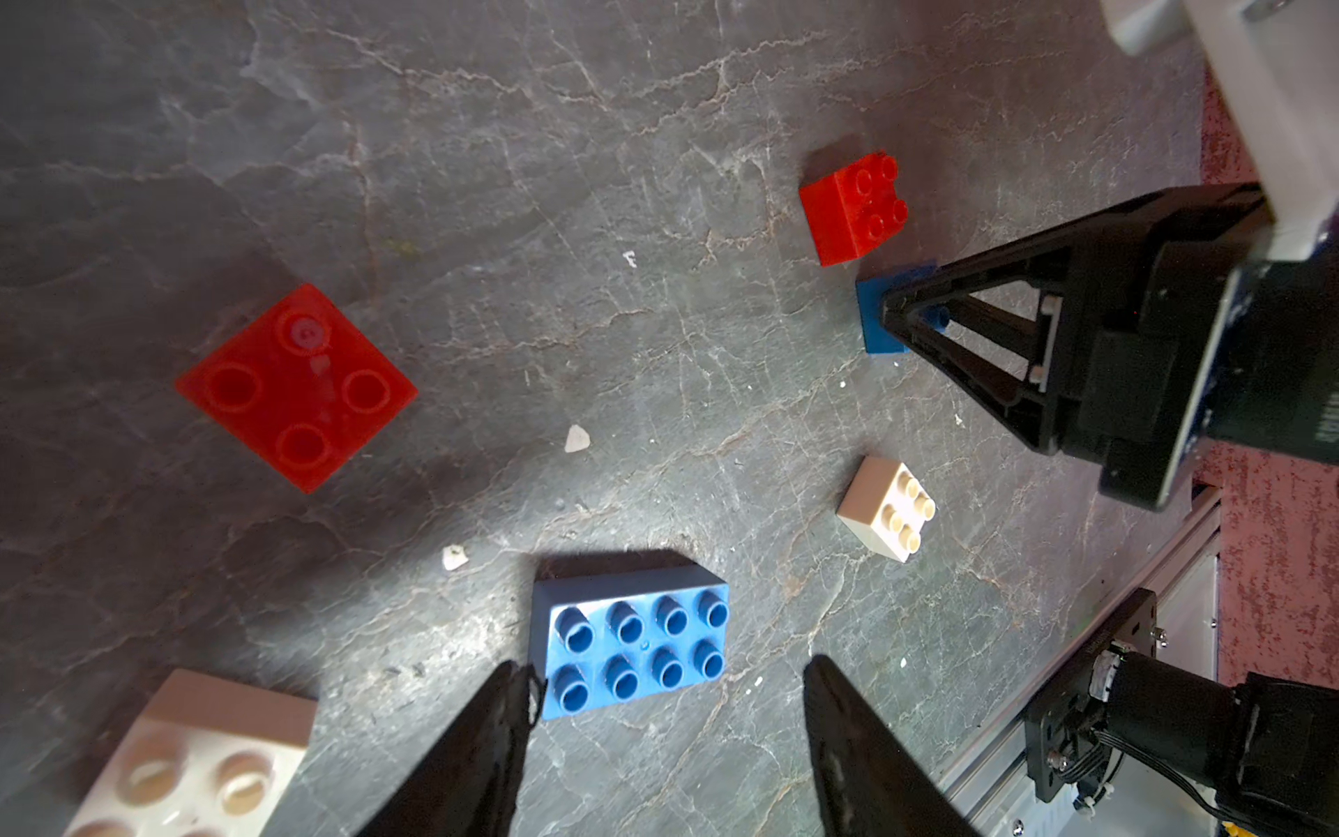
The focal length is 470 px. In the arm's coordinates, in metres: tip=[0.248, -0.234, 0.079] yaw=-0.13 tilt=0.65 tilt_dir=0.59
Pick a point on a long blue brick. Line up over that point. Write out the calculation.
Long blue brick: at (630, 644)
Where the gripper would land: (576, 585)
Offset right in the image ≈ 0.013 m
Offset up in the image ≈ -0.017 m
Image right, in the arm's axes = (cos(yaw), sin(yaw)) = (cos(-0.13), sin(-0.13)) = (0.992, -0.130)
Image up, in the arm's axes = (-sin(yaw), cos(yaw)) = (0.130, 0.992)
Move = offset right × image right + offset up × image up = 0.013 × (0.992, -0.130) + (-0.017) × (0.130, 0.992) = (0.011, -0.019) m
New position = tip + move = (0.248, -0.234) + (0.011, -0.019) = (0.259, -0.253) m
Length of the move = √(0.011² + (-0.019)²) = 0.022 m
Lined up before moving (within 0.02 m)? 0.022 ≥ 0.02, so no
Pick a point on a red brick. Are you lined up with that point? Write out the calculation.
Red brick: at (296, 387)
Where the gripper would land: (576, 585)
Offset right in the image ≈ -0.065 m
Offset up in the image ≈ 0.056 m
Image right, in the arm's axes = (cos(yaw), sin(yaw)) = (cos(-0.13), sin(-0.13)) = (0.992, -0.130)
Image up, in the arm's axes = (-sin(yaw), cos(yaw)) = (0.130, 0.992)
Move = offset right × image right + offset up × image up = -0.065 × (0.992, -0.130) + 0.056 × (0.130, 0.992) = (-0.057, 0.064) m
New position = tip + move = (0.248, -0.234) + (-0.057, 0.064) = (0.191, -0.170) m
Length of the move = √((-0.057)² + 0.064²) = 0.086 m
Lined up (within 0.02 m)? 0.086 ≥ 0.02, so no
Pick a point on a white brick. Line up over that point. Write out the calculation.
White brick: at (196, 754)
Where the gripper would land: (576, 585)
Offset right in the image ≈ -0.085 m
Offset up in the image ≈ -0.015 m
Image right, in the arm's axes = (cos(yaw), sin(yaw)) = (cos(-0.13), sin(-0.13)) = (0.992, -0.130)
Image up, in the arm's axes = (-sin(yaw), cos(yaw)) = (0.130, 0.992)
Move = offset right × image right + offset up × image up = -0.085 × (0.992, -0.130) + (-0.015) × (0.130, 0.992) = (-0.086, -0.004) m
New position = tip + move = (0.248, -0.234) + (-0.086, -0.004) = (0.162, -0.238) m
Length of the move = √((-0.086)² + (-0.004)²) = 0.086 m
Lined up before moving (within 0.02 m)? 0.086 ≥ 0.02, so no
